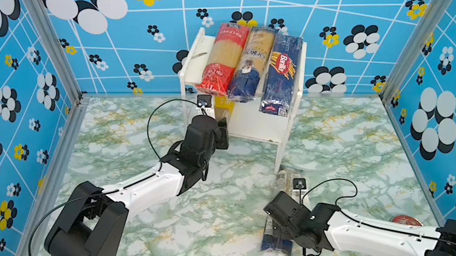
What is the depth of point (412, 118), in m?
1.12
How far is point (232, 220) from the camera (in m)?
0.92
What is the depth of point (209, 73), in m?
0.75
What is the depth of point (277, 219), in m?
0.71
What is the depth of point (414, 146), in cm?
110.8
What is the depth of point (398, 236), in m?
0.50
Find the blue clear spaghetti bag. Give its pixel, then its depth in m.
(246, 83), 0.736 m
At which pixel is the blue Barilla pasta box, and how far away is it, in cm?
(279, 89), 71.9 cm
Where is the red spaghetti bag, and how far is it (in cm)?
(217, 76), 74.3 cm
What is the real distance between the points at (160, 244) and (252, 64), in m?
0.54
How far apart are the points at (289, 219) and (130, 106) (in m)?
0.75
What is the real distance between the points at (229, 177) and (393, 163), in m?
0.53
